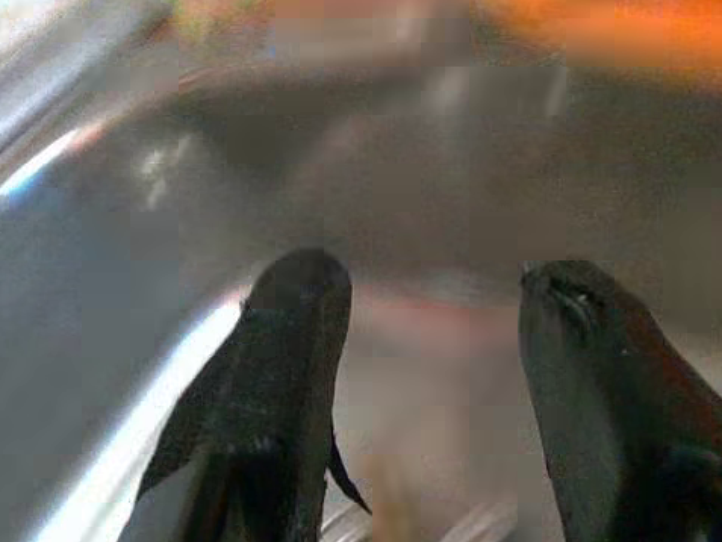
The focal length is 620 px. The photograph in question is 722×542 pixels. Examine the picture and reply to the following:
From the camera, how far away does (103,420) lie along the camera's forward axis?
1.101ft

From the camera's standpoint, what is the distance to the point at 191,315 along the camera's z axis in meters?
0.363

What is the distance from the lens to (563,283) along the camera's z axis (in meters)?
0.089

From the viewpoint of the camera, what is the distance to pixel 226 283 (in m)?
0.370

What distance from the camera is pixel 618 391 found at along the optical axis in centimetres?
6.9

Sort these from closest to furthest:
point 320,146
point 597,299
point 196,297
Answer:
point 597,299
point 320,146
point 196,297

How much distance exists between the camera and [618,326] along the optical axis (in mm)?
77

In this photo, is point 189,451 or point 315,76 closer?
point 189,451

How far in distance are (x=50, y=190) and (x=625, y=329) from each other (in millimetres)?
288

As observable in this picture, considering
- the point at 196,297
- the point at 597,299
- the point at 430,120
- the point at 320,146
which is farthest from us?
the point at 196,297

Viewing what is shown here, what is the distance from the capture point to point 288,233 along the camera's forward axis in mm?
362

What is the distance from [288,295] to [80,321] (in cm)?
26.7

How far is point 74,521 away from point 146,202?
0.551ft

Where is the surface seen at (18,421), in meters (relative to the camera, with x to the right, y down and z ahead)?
(-0.165, 0.072, 0.303)

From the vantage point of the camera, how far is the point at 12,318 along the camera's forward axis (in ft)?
0.960

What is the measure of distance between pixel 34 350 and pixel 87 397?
4.0cm

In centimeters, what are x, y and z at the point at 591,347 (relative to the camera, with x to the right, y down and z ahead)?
(2.9, 1.0, 7.7)

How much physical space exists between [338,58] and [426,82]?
0.041 m

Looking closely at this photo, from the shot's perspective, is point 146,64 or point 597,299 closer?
point 597,299

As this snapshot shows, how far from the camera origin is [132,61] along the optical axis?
32.8cm

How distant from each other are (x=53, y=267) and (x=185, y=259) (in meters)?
0.070

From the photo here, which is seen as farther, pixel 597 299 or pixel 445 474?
pixel 445 474

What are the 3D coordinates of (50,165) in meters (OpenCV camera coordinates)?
(-0.149, -0.051, 0.294)
